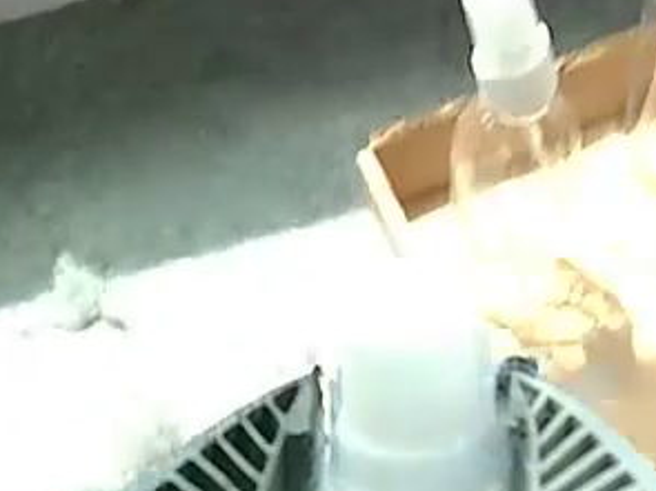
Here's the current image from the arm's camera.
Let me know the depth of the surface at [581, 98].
400 mm.
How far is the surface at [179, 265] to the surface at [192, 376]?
51 mm.
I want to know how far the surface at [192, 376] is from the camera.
385 mm.
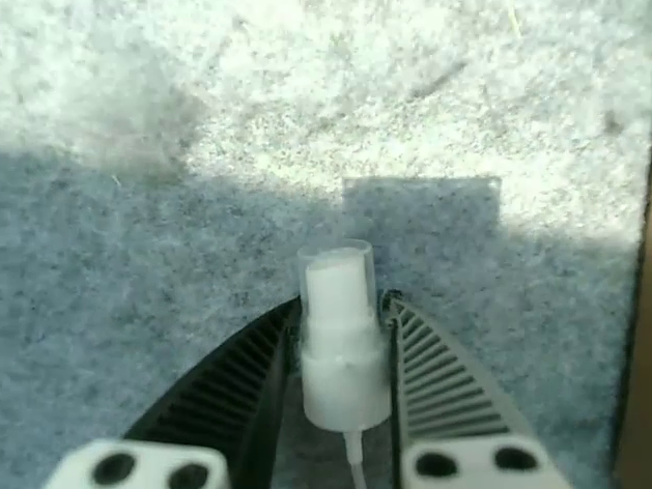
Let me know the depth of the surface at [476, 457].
74 mm.
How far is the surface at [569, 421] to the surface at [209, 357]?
101 mm.
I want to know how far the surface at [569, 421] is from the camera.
132 mm.
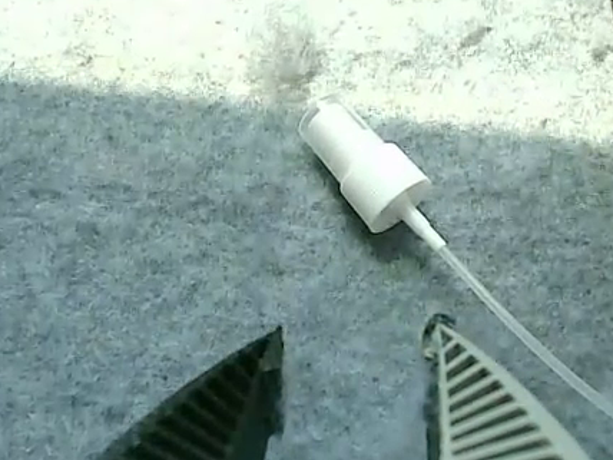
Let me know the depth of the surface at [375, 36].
225 mm.
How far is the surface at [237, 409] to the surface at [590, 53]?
176 mm.
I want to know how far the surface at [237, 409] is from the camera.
113 mm.
